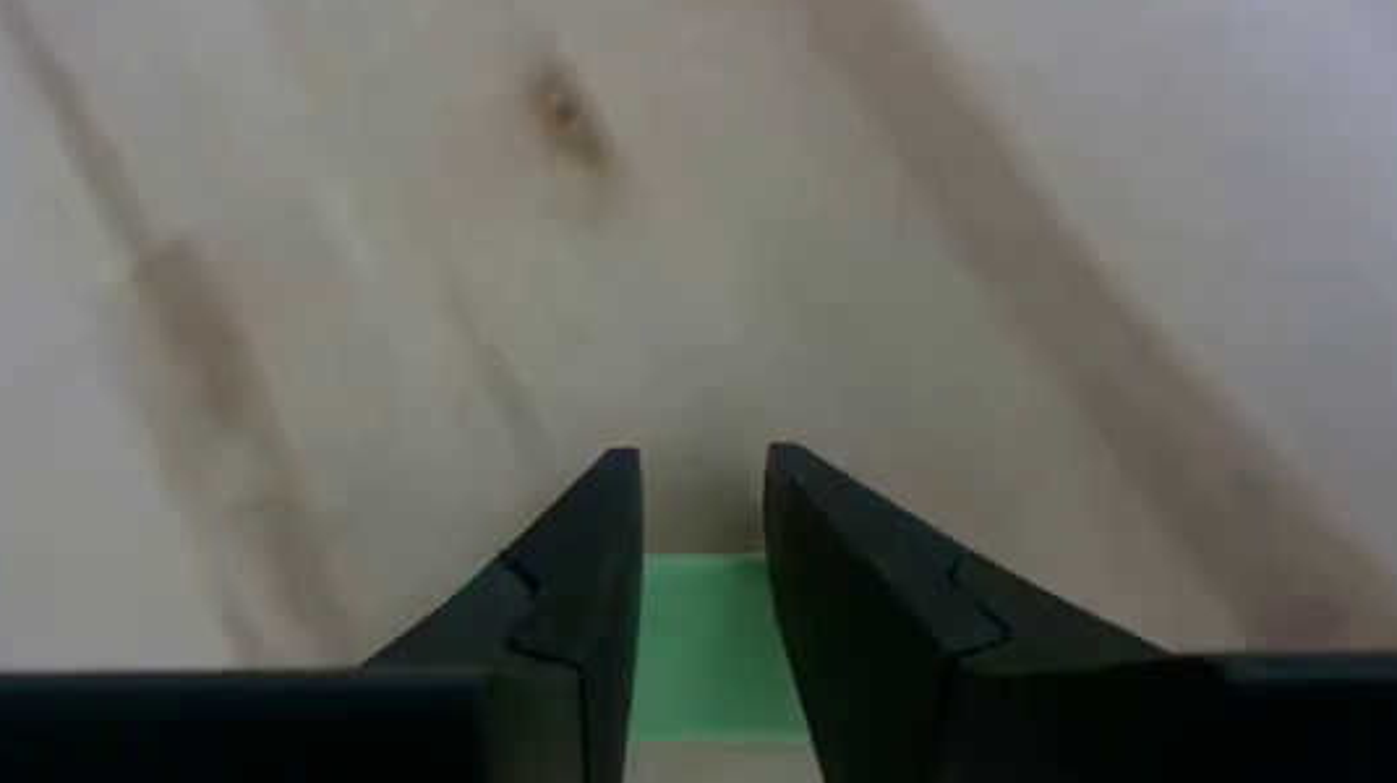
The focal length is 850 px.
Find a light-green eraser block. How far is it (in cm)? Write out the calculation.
Pixel: (703, 643)
Edges: (719, 554), (719, 739)
Size in pixels = 739 − 554 = 185 px
Physical size ≈ 2.2 cm
Depth = focal length × physical size / size in pixels = 850 × 2.2 / 185 = 10.1 cm
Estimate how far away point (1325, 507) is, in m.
0.09
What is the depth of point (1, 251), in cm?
12.3
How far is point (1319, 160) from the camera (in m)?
0.09
